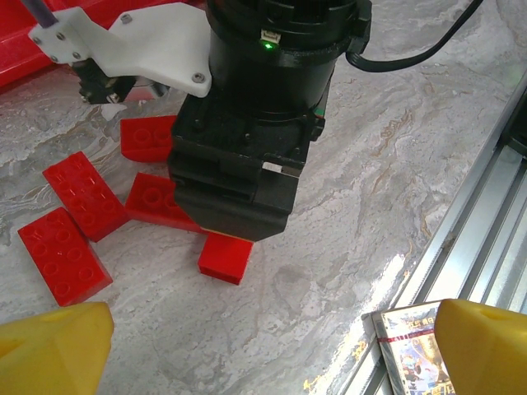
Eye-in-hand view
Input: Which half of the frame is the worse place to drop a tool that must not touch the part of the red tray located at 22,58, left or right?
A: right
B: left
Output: B
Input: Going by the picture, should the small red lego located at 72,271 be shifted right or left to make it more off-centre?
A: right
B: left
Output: B
